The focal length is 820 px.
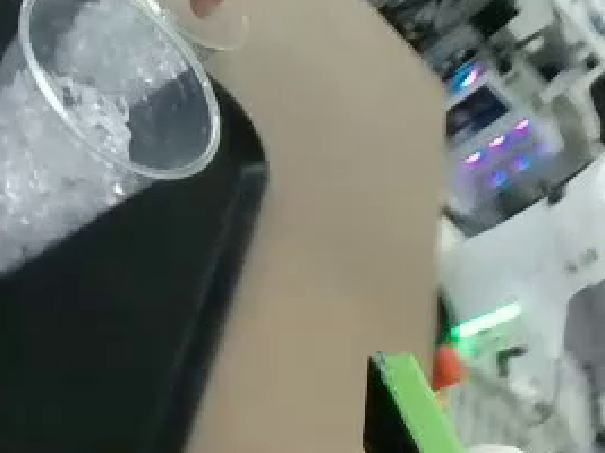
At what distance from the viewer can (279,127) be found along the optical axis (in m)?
0.653

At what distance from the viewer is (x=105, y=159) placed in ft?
0.916

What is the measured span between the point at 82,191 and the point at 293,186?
339 mm

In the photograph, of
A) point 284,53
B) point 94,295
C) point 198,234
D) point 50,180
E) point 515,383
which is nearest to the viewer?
point 50,180

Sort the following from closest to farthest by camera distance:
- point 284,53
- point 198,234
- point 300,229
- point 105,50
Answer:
1. point 105,50
2. point 198,234
3. point 300,229
4. point 284,53

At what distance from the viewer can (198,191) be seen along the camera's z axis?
1.760ft

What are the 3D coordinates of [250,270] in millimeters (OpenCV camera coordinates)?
(-33, 29, 537)

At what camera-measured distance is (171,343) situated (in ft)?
1.491

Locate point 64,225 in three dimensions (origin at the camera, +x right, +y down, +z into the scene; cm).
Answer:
(-9.5, 0.0, 31.9)

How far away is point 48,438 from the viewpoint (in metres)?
0.366

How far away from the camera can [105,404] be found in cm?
40.0

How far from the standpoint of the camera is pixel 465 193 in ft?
10.038

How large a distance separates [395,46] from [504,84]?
1917 mm

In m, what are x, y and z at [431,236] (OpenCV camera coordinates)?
(0.122, 0.011, 0.763)

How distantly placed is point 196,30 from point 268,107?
3.35 inches

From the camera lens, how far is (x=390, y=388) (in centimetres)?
13.2

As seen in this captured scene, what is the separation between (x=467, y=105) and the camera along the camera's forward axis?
2.829 m

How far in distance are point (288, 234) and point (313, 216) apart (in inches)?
1.73

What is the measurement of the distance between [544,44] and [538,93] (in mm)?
349

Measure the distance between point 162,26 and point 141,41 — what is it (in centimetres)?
1.1

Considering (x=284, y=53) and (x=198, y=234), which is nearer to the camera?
(x=198, y=234)
